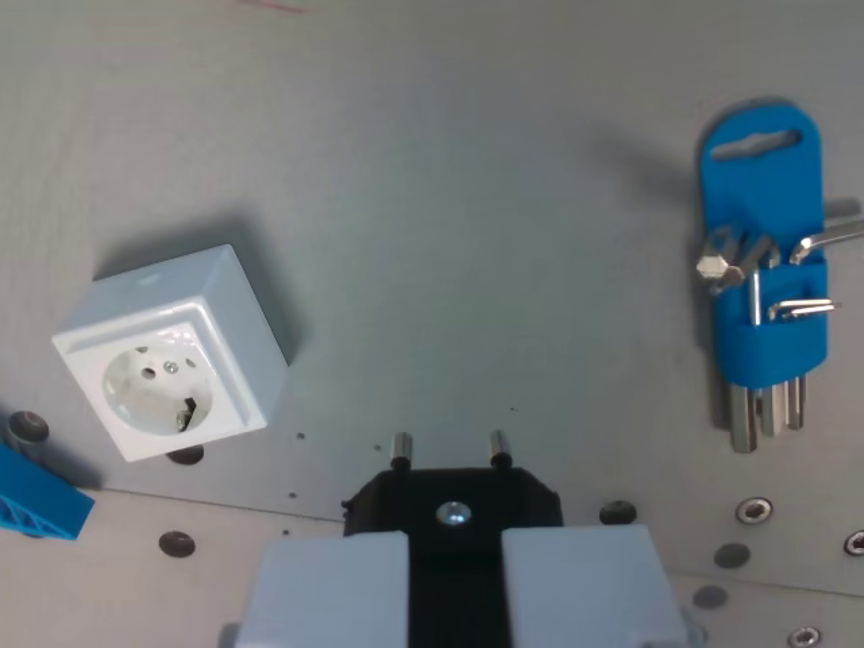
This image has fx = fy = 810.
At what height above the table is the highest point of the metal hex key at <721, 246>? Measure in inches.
2.0 inches
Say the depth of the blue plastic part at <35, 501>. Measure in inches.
14.6 inches
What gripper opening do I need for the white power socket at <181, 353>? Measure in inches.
2.9 inches
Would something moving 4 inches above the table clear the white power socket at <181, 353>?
yes
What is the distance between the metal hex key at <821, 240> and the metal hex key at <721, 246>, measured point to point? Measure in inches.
2.5 inches
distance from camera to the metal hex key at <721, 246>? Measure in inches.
11.3 inches
